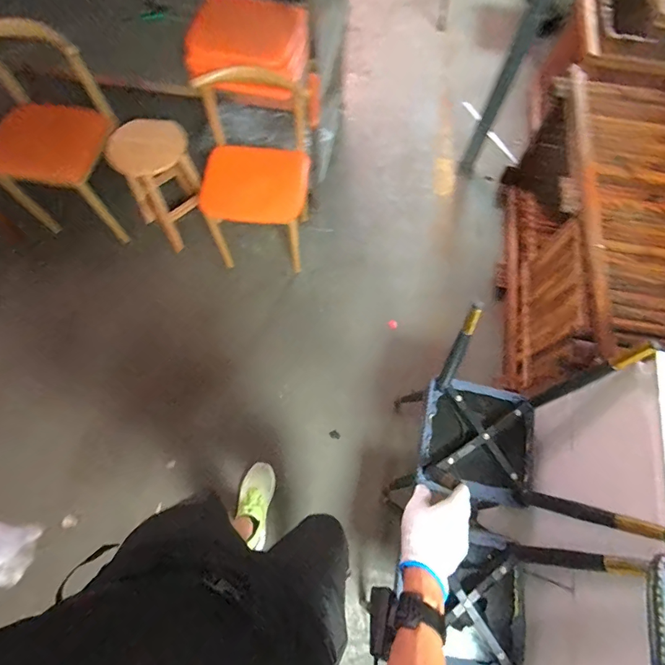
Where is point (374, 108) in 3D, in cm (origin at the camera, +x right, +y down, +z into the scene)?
(22.6, -119.4, 201.8)

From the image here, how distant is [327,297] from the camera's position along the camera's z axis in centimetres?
175.4

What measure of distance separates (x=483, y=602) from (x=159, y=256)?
1.81m

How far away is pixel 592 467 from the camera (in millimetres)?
816

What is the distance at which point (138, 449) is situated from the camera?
153.9cm

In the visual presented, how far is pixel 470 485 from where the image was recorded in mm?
995

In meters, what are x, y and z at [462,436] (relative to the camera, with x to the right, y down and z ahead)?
(0.342, 0.275, 1.000)

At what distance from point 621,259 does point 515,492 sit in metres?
0.78

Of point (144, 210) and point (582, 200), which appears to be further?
point (144, 210)

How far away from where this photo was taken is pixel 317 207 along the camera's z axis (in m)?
1.87

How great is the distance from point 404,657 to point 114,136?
1.80 metres

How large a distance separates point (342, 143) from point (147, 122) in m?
0.92

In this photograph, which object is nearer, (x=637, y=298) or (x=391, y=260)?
(x=637, y=298)

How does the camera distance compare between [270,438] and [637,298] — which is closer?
[637,298]

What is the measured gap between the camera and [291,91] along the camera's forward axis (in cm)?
133.5

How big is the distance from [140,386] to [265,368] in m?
0.55

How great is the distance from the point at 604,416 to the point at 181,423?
1.44 m

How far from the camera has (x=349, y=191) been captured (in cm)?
190.8

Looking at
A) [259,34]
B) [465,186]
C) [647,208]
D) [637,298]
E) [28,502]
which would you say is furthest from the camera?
[465,186]

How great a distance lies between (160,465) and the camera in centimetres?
148.7

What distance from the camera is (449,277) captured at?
1692 millimetres

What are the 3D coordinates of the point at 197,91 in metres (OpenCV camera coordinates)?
(-0.448, -0.798, 1.255)

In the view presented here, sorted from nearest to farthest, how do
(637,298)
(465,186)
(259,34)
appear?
(637,298), (259,34), (465,186)
